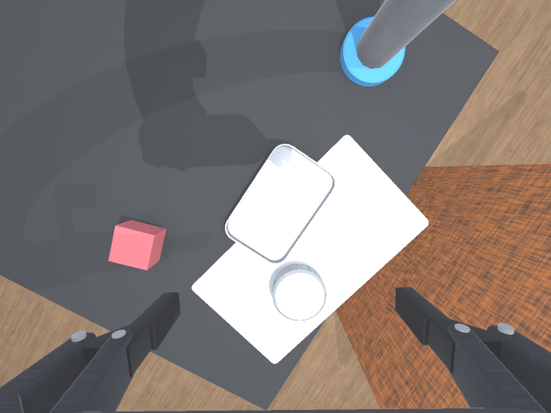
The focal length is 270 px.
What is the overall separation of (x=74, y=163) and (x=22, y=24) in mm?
209

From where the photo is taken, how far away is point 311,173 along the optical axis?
42.3cm

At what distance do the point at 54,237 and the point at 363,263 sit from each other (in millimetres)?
506

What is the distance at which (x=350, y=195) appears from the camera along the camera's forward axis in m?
0.431

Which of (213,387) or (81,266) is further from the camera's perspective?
(213,387)

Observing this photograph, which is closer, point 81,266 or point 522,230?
point 81,266

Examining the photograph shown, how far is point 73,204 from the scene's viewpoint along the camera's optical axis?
0.428 m

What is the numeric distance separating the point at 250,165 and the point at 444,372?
61.7 cm

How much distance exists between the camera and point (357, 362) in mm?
1253

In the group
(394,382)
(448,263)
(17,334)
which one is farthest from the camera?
(17,334)

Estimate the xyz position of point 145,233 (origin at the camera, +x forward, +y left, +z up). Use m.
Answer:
(0.391, 0.189, -0.040)

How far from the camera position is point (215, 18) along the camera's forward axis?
1.294 ft

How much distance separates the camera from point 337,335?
4.048ft

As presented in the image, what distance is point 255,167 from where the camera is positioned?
424 millimetres

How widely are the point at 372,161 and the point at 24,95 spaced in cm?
54.3

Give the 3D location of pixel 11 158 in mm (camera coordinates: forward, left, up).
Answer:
(418, 411, 75)

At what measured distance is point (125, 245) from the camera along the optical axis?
393mm
